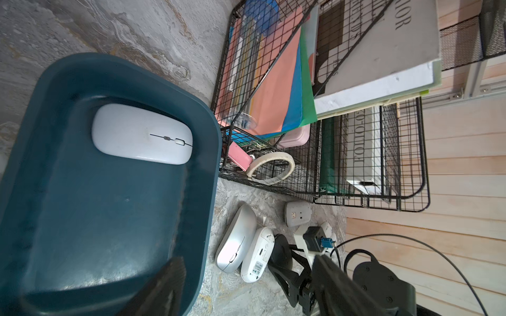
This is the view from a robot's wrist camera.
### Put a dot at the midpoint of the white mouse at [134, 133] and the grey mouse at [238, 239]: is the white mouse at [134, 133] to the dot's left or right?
left

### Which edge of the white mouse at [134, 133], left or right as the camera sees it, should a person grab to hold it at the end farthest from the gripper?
left

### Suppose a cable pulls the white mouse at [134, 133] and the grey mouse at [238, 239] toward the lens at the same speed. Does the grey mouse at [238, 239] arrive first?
no

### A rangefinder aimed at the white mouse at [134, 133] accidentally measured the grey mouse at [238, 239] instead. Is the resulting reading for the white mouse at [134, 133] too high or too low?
too high

